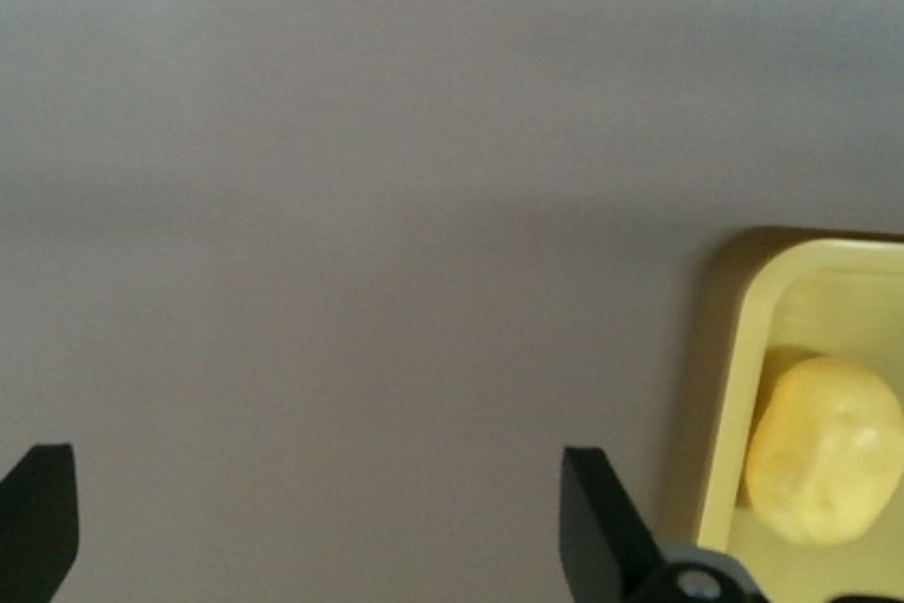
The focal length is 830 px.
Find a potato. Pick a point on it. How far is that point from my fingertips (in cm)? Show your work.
Where the fingertips would meet: at (319, 500), depth ≈ 16.4 cm
Potato: at (826, 451), depth ≈ 36.6 cm
Forward = object depth − fingertip depth = 36.6 − 16.4 = 20.2 cm
Right of the fingertips ≈ 21.5 cm
Down from the fingertips ≈ 5.5 cm
Distance = √(forward² + right² + down²) = √(20.2² + 21.5² + 5.5²) = 30.0 cm
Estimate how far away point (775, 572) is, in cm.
43.3
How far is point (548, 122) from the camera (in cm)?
38.4
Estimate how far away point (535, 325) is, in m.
0.409
